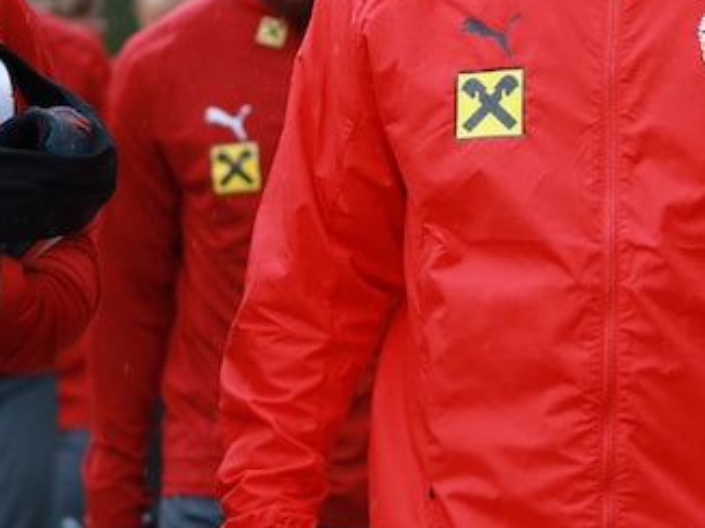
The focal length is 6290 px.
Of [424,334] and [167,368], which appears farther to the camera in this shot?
[167,368]

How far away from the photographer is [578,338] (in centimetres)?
871

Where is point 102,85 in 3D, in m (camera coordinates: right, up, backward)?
(-0.72, 0.51, -18.08)

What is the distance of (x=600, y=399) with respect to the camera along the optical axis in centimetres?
869

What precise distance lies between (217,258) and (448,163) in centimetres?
451

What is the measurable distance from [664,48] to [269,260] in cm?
82

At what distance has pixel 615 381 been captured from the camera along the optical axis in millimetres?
8684

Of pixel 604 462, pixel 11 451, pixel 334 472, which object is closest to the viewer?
pixel 604 462

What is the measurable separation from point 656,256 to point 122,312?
5.14m

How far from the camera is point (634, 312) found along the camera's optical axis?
342 inches

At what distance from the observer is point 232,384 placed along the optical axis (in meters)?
9.34

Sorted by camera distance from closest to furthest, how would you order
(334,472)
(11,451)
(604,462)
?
(604,462) → (334,472) → (11,451)

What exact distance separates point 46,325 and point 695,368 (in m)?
1.20

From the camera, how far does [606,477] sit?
868cm

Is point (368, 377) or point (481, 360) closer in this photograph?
point (481, 360)

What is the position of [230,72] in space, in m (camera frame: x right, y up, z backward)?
(-0.26, 0.41, -13.52)

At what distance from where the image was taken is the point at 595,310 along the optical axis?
871 cm

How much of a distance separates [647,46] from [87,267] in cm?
128

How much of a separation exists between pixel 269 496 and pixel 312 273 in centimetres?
36

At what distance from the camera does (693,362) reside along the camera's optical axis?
869 centimetres

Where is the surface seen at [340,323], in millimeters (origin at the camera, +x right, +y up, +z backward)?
(-18, -88, -9332)

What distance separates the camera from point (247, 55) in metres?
13.6

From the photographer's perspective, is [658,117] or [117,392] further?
[117,392]
